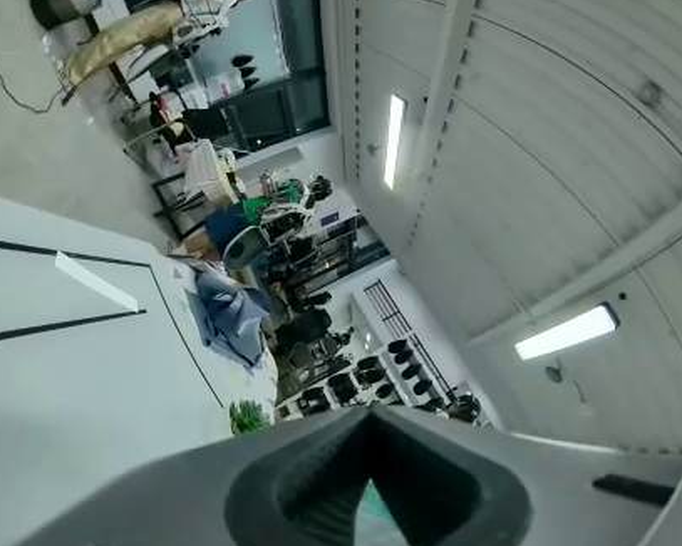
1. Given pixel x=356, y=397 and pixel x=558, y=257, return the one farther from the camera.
pixel x=356, y=397
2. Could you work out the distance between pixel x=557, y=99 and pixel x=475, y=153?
3 feet
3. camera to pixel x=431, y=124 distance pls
7 feet
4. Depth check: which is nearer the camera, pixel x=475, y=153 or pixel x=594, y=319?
pixel x=594, y=319
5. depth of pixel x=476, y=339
10 feet
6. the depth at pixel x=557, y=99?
4 feet
